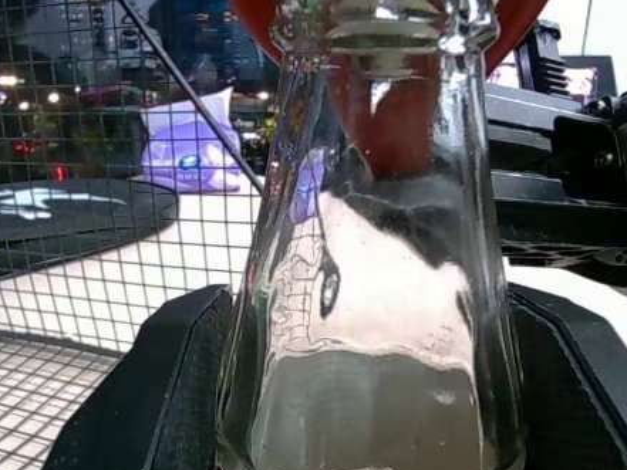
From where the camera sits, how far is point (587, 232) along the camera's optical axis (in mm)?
129

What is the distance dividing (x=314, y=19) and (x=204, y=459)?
0.062 meters

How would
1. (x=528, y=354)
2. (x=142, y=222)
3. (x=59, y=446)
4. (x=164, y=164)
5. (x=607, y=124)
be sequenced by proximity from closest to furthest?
(x=59, y=446), (x=528, y=354), (x=607, y=124), (x=142, y=222), (x=164, y=164)

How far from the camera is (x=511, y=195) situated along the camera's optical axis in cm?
12.2

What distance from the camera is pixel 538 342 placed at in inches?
3.12

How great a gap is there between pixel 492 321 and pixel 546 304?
0.063 feet

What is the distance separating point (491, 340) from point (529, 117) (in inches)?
3.01

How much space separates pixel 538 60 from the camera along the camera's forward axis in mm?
150

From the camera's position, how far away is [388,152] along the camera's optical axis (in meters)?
0.076

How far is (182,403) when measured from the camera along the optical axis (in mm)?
71

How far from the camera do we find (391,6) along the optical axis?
0.238 ft

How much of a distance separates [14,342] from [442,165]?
0.334 metres

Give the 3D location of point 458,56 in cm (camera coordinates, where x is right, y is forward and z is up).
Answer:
(1.9, 7.6, 2.4)

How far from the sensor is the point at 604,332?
0.250 feet

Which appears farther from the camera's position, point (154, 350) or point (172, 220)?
point (172, 220)

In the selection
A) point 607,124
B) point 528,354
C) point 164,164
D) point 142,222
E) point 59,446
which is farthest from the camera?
point 164,164

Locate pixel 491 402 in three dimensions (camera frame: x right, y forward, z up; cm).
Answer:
(2.3, 7.2, -2.2)

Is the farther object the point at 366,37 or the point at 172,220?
the point at 172,220

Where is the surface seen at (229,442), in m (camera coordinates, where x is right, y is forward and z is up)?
(-0.011, 0.075, -0.028)

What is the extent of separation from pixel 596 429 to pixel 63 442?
0.061 meters

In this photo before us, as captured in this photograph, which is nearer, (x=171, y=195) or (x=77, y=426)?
(x=77, y=426)

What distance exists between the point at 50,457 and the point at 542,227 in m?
0.106

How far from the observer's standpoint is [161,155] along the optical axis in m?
0.695
